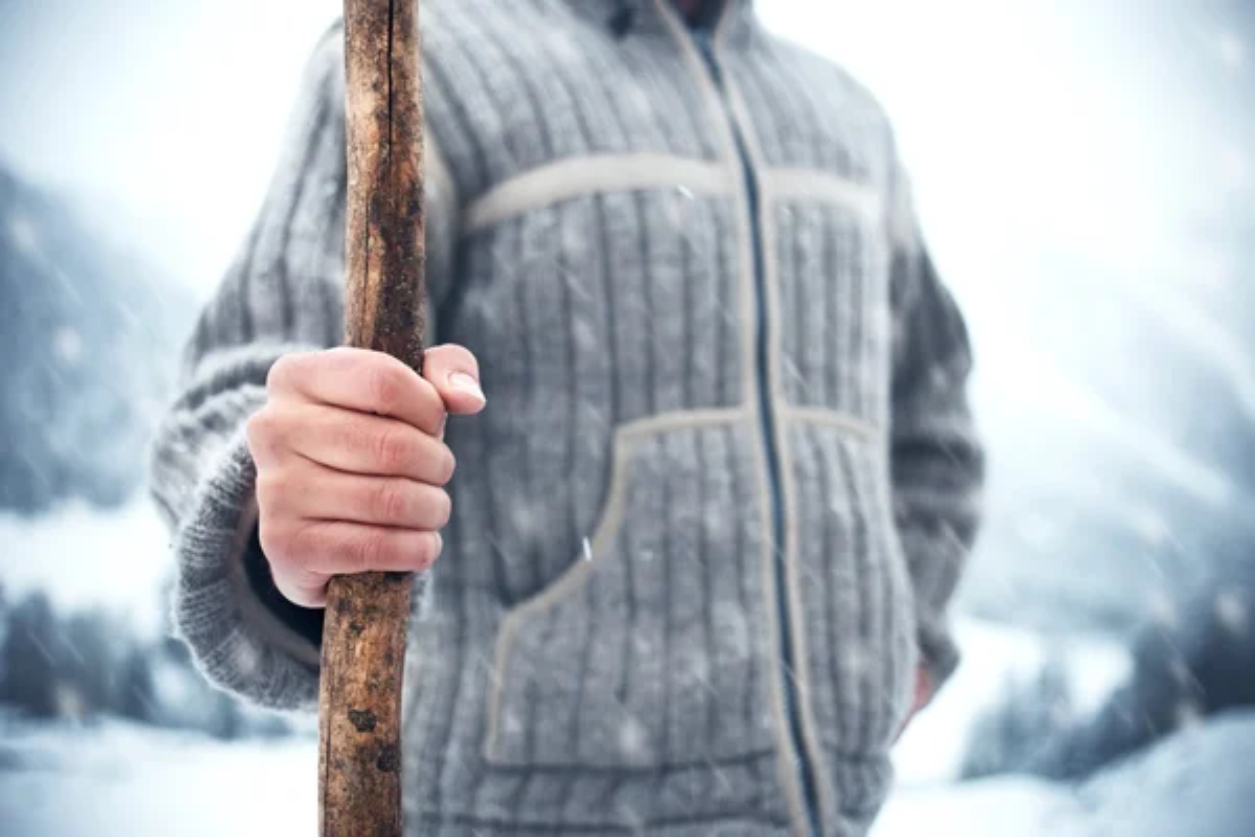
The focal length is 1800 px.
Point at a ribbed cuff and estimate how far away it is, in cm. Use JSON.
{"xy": [233, 599], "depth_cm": 86.0}
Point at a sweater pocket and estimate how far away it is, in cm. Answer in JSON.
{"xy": [647, 616], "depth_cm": 97.4}
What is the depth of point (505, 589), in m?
0.978
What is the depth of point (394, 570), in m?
0.731
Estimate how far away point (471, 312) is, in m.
0.978
